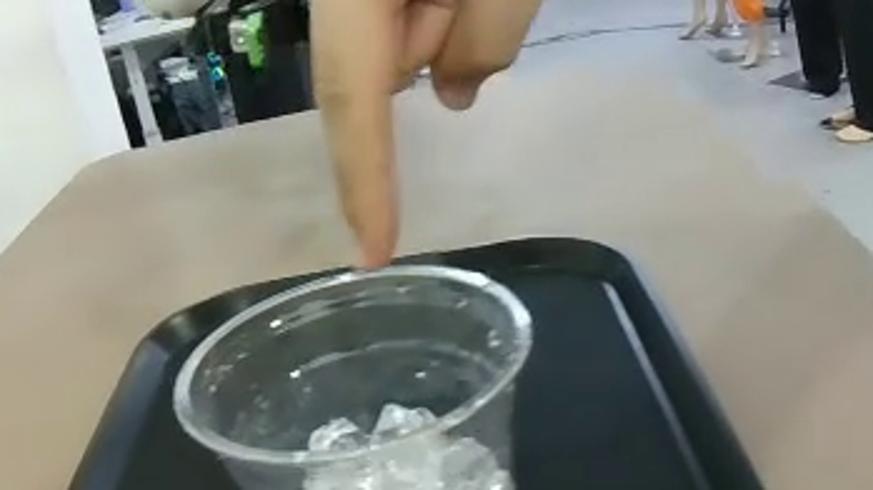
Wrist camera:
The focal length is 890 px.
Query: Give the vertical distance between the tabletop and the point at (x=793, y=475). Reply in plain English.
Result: It's 0.0 centimetres up.
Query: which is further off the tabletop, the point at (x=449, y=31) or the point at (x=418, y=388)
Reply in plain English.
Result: It's the point at (x=449, y=31).
